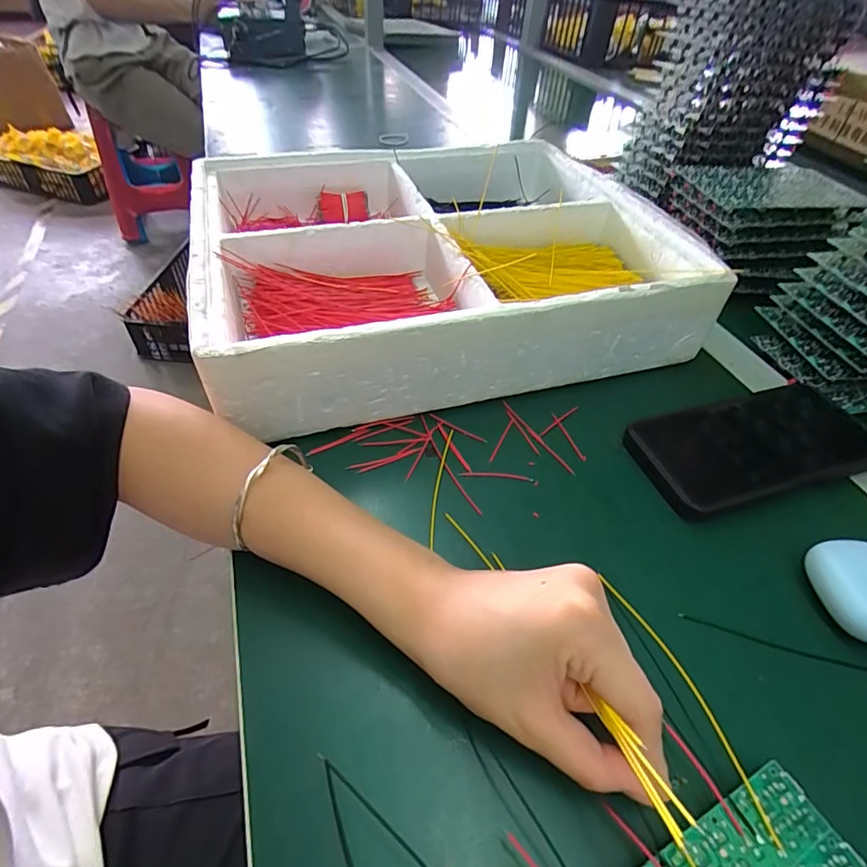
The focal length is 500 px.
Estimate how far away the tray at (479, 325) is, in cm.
44.3
